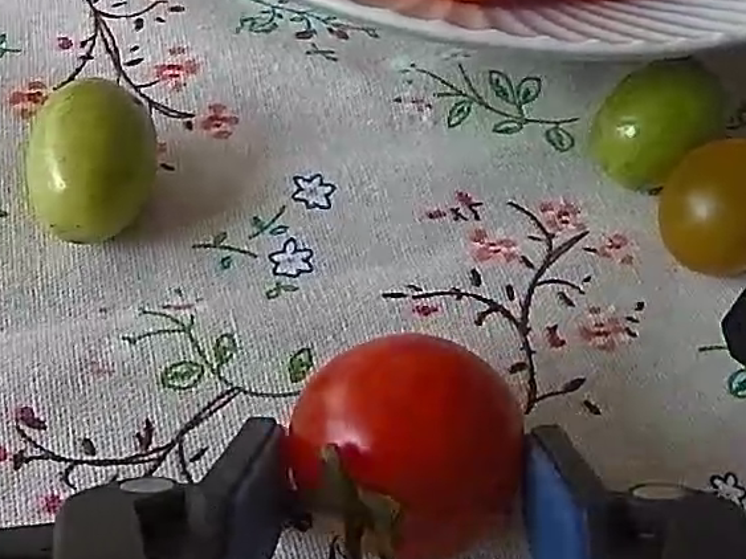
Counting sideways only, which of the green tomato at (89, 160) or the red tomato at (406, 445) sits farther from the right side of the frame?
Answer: the green tomato
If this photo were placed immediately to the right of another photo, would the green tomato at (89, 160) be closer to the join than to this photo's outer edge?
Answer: yes
